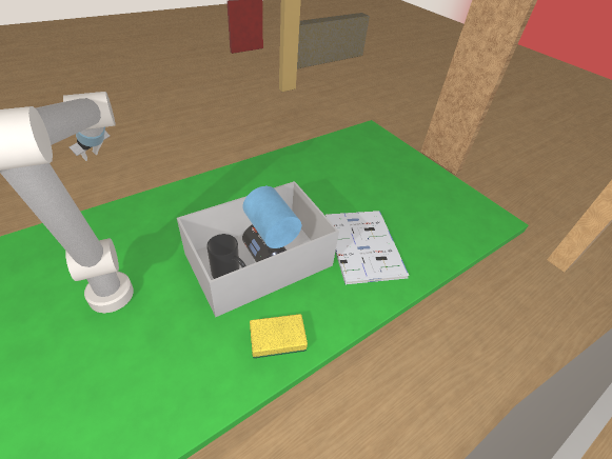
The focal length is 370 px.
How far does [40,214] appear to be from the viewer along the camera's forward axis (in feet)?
1.735

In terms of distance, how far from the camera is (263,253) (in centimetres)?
83.6

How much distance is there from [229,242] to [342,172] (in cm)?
49.8

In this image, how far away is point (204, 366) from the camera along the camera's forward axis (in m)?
0.717

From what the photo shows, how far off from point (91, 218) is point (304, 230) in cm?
55.4

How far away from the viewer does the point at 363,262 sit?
0.915 meters

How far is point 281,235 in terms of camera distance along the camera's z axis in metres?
0.817

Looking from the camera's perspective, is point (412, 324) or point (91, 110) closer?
point (91, 110)

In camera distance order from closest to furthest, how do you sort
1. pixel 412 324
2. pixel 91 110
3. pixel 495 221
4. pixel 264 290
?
pixel 91 110, pixel 264 290, pixel 495 221, pixel 412 324

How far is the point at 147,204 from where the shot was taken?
1018mm

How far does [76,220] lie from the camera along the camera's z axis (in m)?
0.580

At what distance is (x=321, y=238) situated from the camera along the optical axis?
2.660 ft

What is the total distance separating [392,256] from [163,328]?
552 mm

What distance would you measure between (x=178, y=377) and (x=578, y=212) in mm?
2465

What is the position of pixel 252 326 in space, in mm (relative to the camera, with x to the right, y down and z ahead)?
(-107, 195, 751)

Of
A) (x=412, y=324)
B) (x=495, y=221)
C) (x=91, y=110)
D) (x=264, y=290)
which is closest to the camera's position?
(x=91, y=110)

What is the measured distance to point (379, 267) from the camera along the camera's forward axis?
35.71 inches

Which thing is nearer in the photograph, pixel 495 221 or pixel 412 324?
pixel 495 221

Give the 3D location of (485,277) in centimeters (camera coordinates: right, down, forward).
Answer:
(87.7, 23.5, 182.3)

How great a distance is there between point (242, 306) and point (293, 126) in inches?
82.22

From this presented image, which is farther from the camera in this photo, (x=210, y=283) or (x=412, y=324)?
(x=412, y=324)

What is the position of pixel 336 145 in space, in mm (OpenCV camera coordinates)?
(107, -293, 1297)

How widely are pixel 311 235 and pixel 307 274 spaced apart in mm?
119
